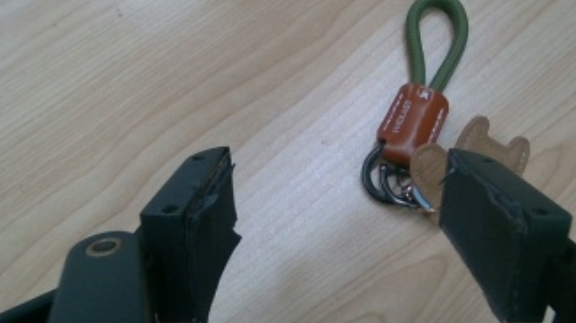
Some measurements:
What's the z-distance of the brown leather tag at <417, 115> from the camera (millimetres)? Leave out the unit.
174

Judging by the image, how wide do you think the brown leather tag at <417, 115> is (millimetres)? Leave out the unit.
25

